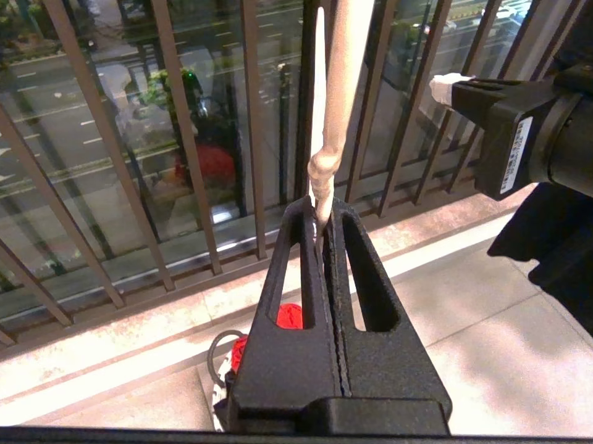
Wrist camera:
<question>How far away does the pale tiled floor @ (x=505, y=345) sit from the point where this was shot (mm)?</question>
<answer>Around 1361 mm</answer>
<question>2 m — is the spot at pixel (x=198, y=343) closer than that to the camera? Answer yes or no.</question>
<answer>Yes</answer>
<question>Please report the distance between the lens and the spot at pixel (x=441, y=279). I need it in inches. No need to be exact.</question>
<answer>Around 59 in</answer>
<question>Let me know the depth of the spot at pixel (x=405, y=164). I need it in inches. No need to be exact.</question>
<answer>Around 45 in</answer>
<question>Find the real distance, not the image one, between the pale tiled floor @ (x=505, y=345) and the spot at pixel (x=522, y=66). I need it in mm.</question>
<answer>Around 879 mm</answer>
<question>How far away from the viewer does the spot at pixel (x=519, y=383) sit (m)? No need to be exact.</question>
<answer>Around 1.29 m</answer>
